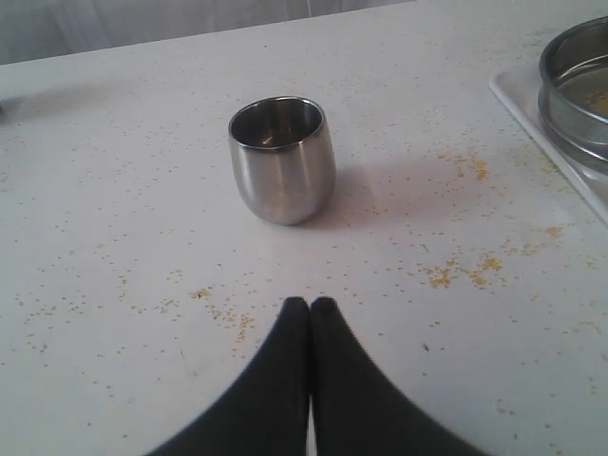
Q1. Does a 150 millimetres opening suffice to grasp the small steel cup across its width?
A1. Yes

